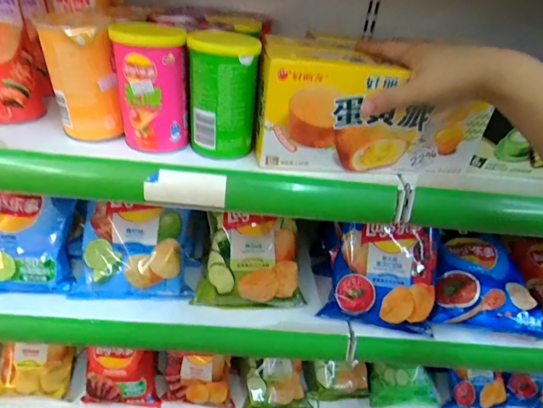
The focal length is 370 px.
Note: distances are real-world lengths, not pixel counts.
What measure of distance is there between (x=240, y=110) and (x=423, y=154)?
0.199 meters

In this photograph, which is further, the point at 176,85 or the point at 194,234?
the point at 194,234

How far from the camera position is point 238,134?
0.374 metres

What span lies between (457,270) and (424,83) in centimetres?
34.4

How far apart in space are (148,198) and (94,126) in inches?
3.82

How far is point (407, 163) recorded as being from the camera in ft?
1.287

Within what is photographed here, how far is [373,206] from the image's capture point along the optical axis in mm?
385

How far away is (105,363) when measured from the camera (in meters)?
0.609

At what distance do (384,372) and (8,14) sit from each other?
2.547 feet

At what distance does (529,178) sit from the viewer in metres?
0.423

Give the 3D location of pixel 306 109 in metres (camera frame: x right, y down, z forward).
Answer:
(0.034, -0.090, 0.350)

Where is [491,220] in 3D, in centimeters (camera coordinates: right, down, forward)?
(23.7, 1.8, 39.4)

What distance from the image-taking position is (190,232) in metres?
0.590

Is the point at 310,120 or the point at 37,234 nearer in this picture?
the point at 310,120

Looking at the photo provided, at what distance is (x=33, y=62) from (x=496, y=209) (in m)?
0.520

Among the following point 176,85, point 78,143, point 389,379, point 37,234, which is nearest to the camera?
point 176,85

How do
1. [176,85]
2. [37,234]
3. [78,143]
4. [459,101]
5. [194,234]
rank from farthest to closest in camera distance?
[194,234]
[37,234]
[78,143]
[176,85]
[459,101]

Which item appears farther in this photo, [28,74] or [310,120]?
[28,74]

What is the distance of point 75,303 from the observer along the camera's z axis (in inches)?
20.55

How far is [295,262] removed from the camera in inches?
21.05

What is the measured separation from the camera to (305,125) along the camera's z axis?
356mm

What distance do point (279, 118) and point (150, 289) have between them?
1.054 ft

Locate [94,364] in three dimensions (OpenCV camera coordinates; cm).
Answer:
(-29.6, 26.8, 61.4)
